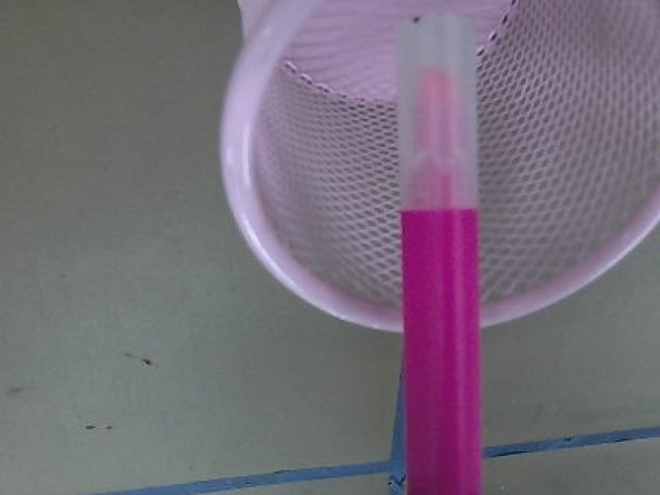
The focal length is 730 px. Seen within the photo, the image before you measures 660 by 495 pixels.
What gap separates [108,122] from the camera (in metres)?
0.227

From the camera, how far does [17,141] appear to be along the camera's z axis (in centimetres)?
22.8

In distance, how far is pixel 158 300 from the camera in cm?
27.5

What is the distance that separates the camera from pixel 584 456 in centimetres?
38.6

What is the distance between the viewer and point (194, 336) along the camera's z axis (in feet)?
0.948

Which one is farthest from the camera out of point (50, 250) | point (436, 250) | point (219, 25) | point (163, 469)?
point (163, 469)

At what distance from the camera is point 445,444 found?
13.7 cm

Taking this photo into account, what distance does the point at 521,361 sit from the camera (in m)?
0.325

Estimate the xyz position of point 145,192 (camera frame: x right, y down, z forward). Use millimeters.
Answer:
(-60, -18, 245)

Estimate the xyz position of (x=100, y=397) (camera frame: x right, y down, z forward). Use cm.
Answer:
(-9.4, 6.2, 30.5)

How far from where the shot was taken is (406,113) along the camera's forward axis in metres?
0.137

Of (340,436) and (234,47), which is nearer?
(234,47)

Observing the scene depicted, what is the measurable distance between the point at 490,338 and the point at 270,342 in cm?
9.5

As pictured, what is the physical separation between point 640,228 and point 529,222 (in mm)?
29

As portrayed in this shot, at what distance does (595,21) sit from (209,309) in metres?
0.176

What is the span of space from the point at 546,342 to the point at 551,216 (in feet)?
0.547

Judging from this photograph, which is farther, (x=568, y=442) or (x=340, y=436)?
(x=568, y=442)

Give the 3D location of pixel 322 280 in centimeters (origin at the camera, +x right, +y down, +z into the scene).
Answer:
(-0.2, 0.7, 15.0)

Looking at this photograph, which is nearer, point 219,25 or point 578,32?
point 578,32

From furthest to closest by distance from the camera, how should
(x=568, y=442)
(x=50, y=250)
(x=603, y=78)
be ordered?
(x=568, y=442) → (x=50, y=250) → (x=603, y=78)

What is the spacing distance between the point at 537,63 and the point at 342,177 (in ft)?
0.196

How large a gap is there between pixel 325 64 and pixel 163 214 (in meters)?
0.077

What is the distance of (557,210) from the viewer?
0.546ft
